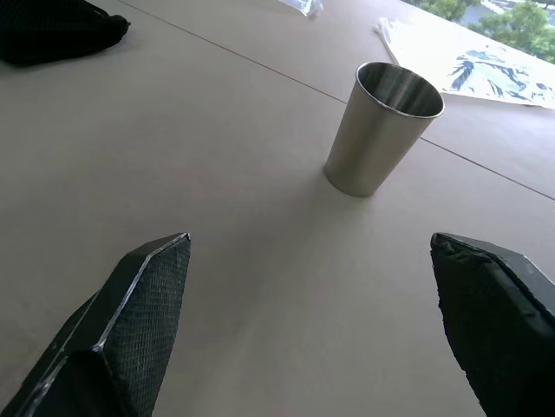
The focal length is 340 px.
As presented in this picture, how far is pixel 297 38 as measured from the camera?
430 millimetres

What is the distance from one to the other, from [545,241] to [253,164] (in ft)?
0.86

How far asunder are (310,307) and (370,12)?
0.53 metres

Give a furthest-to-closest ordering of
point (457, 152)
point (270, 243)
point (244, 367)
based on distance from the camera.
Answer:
point (457, 152)
point (270, 243)
point (244, 367)

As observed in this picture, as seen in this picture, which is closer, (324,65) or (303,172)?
(303,172)

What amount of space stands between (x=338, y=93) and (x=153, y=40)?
0.663ft

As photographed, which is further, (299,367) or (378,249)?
(378,249)

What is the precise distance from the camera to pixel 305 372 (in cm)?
17.1

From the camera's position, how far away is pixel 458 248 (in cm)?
8.5

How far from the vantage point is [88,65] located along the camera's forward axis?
11.79 inches

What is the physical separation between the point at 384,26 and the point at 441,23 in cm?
14.9

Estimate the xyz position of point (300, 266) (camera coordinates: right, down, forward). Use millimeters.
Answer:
(17, 37, 219)

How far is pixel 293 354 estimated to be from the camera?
17.6cm

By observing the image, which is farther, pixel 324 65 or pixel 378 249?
pixel 324 65

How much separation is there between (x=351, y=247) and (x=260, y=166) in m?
0.09

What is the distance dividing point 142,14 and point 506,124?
1.469 ft

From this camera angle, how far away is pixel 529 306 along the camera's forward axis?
62 mm

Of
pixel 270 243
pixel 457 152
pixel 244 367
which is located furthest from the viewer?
pixel 457 152

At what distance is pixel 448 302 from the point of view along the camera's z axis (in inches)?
3.39

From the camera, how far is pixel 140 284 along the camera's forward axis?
69mm

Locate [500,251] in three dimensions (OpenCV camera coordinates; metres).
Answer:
(0.050, 0.009, 0.075)

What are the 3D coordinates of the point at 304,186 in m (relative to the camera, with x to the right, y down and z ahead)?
(0.024, -0.017, 0.268)

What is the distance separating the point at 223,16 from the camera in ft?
1.38
